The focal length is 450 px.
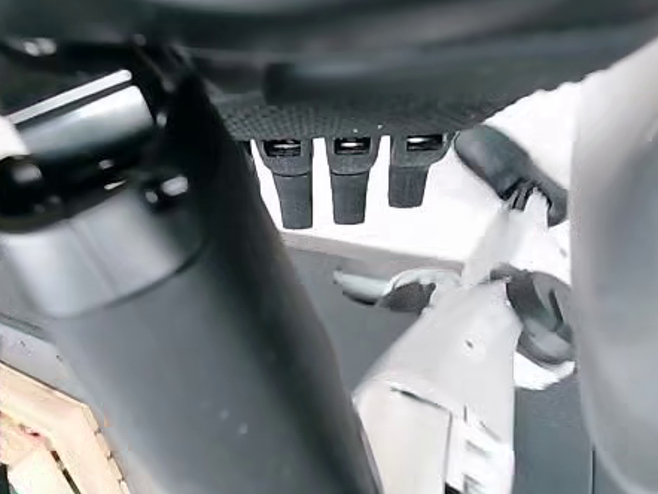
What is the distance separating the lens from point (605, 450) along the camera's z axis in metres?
0.12

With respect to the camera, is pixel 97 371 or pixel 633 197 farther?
pixel 633 197

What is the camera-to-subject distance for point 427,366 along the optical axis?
301mm

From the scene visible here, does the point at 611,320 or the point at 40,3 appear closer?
the point at 40,3

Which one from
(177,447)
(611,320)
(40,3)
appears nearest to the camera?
(40,3)

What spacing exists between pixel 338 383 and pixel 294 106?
0.05 m

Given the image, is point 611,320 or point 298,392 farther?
point 611,320

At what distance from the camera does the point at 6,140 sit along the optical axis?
3.252 feet

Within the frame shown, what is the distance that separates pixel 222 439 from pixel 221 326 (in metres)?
0.02

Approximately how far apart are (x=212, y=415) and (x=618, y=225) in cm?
13.5

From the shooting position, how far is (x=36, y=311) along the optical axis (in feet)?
0.19

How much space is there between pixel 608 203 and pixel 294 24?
0.14 metres

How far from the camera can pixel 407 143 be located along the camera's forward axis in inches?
5.15

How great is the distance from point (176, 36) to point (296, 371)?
53 millimetres

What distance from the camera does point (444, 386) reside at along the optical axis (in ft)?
0.94

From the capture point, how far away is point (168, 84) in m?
0.06

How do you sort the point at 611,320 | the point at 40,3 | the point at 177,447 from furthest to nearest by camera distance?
the point at 611,320
the point at 177,447
the point at 40,3

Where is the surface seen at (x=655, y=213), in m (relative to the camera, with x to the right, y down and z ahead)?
(0.090, -0.009, 0.134)

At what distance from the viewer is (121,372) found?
6.3 cm

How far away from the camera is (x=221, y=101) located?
0.07 meters

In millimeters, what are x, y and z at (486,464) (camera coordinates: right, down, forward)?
(91, 128, 265)

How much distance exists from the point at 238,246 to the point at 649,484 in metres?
0.08

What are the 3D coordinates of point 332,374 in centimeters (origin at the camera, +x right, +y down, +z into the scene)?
(0.1, 2.5, 8.7)
